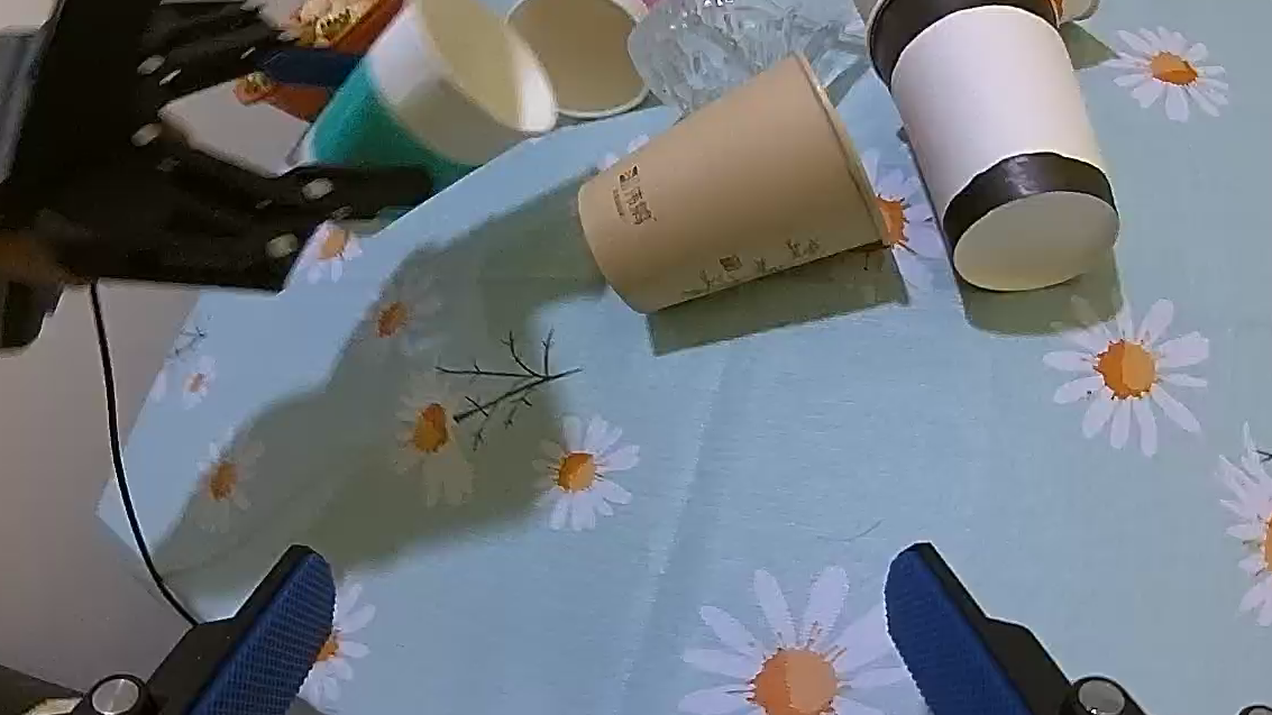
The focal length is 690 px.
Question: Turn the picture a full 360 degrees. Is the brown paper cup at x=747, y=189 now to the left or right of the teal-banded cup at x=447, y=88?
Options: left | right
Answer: right

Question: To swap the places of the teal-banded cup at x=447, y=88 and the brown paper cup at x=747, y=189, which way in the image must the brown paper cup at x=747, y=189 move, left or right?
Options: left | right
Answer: left

